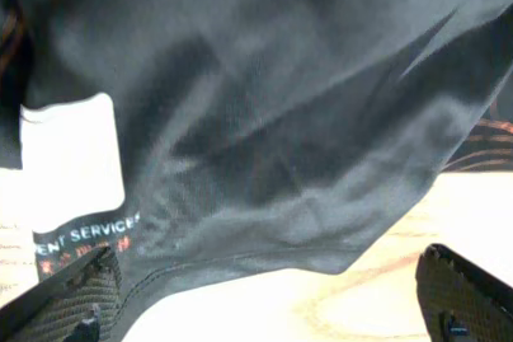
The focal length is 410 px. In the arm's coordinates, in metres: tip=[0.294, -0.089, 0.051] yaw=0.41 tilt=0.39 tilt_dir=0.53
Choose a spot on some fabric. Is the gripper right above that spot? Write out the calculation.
Fabric: at (299, 29)
Going straight down, the gripper lands at: (201, 149)
Error right in the image ≈ 0.037 m
Error up in the image ≈ 0.041 m
Image right, in the arm's axes = (cos(yaw), sin(yaw)) = (cos(0.41), sin(0.41)) = (0.917, 0.399)
Image up, in the arm's axes = (-sin(yaw), cos(yaw)) = (-0.399, 0.917)
Move = error right × image right + error up × image up = 0.037 × (0.917, 0.399) + 0.041 × (-0.399, 0.917) = (0.018, 0.052) m
Target = tip + move = (0.294, -0.089) + (0.018, 0.052) = (0.312, -0.037) m
Distance to move = √(0.018² + 0.052²) = 0.055 m
Lined up (within 0.02 m)? 0.055 ≥ 0.02, so no
